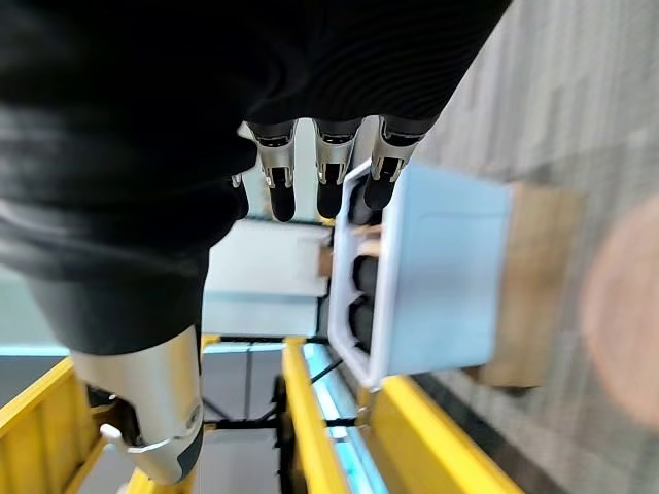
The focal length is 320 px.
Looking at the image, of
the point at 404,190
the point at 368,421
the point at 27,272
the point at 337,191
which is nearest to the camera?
the point at 27,272

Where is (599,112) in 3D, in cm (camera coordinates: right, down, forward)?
(52.9, -27.9, 60.2)

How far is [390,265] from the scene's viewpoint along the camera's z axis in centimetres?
54.7

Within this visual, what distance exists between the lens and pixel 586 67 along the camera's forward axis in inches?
24.58

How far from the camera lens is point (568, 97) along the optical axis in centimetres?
66.0

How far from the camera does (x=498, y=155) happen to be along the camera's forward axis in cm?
84.7

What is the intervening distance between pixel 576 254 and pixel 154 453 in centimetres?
78.7

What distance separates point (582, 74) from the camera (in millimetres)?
634

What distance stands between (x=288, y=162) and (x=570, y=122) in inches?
30.26

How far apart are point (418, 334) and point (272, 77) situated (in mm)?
597

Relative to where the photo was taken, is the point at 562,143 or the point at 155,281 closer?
the point at 155,281

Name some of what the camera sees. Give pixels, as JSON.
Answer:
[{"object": "box", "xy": [432, 283]}]

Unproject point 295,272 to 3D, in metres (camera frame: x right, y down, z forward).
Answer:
(-0.133, 0.063, 2.290)

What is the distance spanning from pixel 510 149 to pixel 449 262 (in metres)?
0.43

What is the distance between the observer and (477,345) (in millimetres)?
642

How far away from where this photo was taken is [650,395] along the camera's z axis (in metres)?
0.52

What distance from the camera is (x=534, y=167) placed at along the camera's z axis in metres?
0.74

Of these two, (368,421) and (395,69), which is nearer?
(395,69)
